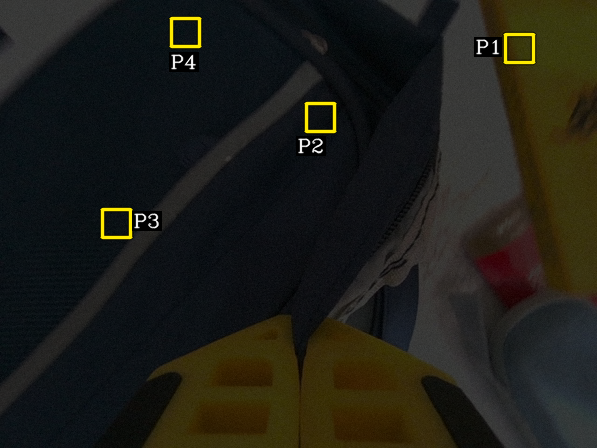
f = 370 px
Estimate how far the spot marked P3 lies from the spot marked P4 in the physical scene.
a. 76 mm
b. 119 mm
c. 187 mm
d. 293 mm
b. 119 mm
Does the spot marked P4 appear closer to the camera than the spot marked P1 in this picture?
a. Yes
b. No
b. No
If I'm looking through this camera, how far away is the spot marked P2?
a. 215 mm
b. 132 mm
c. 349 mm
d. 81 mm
a. 215 mm
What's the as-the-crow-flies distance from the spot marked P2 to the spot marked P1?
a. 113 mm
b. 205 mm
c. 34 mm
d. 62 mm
a. 113 mm
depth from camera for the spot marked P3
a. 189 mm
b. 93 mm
a. 189 mm
